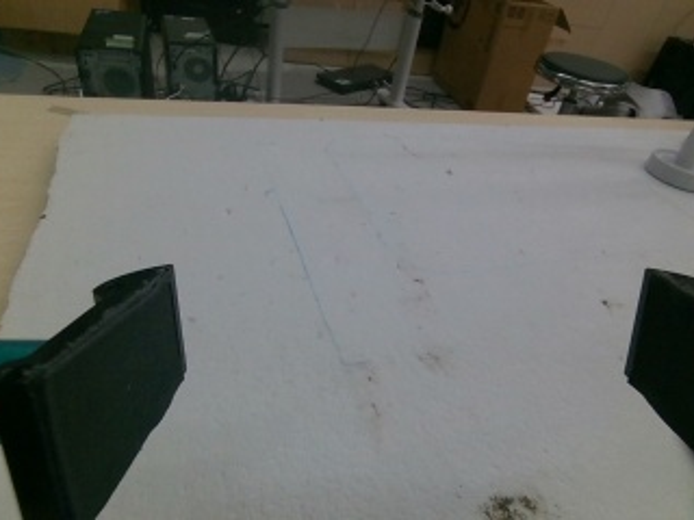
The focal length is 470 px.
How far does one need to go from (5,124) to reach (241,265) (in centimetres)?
25.6

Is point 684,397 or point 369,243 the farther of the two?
point 369,243

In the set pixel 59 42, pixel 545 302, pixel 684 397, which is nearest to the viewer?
pixel 684 397

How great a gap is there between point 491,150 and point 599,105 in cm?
171.0

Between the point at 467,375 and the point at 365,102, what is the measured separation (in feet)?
6.889

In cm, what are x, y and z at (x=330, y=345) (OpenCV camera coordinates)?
(-0.7, 3.9, 21.4)

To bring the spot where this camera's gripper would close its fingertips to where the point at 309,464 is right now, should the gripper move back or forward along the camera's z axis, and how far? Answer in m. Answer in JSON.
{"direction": "forward", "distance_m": 0.057}

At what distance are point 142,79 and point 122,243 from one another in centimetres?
131.5

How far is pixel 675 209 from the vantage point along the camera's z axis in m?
0.388

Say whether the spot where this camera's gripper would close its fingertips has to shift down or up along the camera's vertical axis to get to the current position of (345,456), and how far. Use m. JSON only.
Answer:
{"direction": "down", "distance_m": 0.067}

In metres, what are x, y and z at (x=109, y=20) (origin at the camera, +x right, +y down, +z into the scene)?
(-0.738, -0.746, 1.461)

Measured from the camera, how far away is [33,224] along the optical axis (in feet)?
0.895

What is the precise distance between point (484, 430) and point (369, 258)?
113 mm

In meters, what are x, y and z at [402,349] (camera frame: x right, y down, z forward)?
(0.026, 0.042, 0.219)

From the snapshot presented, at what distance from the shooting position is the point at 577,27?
2380 mm

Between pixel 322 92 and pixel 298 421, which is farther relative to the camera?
pixel 322 92

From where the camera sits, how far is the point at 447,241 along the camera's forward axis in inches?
11.58

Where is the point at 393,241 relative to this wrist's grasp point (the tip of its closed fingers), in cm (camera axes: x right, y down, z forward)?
(1.6, -1.7, 17.2)

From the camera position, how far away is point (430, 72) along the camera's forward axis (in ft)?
8.588

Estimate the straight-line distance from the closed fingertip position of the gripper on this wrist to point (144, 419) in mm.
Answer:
61

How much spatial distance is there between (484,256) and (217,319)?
16.4cm

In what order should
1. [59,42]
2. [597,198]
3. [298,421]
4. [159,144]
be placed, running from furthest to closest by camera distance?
[59,42]
[597,198]
[159,144]
[298,421]

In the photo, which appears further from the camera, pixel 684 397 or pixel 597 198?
pixel 597 198

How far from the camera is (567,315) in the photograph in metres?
0.257

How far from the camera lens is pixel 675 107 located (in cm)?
227.9

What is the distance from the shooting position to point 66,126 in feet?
1.100

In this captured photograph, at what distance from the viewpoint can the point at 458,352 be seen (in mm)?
223
